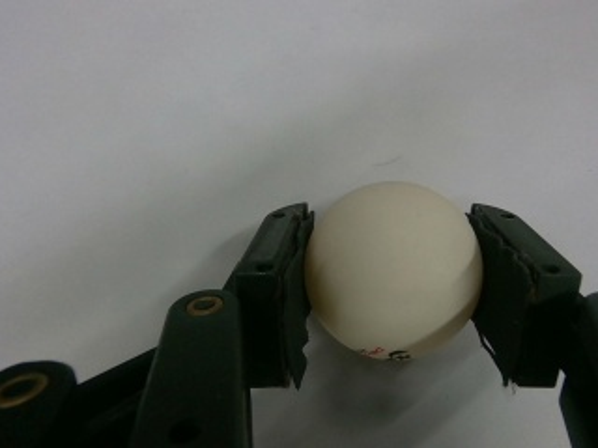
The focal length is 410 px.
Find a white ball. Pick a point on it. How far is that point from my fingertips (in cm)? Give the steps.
Where the fingertips would meet: at (385, 251), depth ~ 11.4 cm
White ball: at (393, 264), depth ~ 6.7 cm
Forward = object depth - fingertip depth = 6.7 - 11.4 = -4.7 cm
Right of the fingertips ~ -0.3 cm
Down from the fingertips ~ -0.1 cm
Distance = sqrt(forward**2 + right**2 + down**2) = sqrt((-4.7)**2 + (-0.3)**2 + (-0.1)**2) = 4.7 cm
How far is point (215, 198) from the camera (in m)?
0.120
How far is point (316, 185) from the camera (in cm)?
12.2
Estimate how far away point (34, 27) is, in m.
0.139
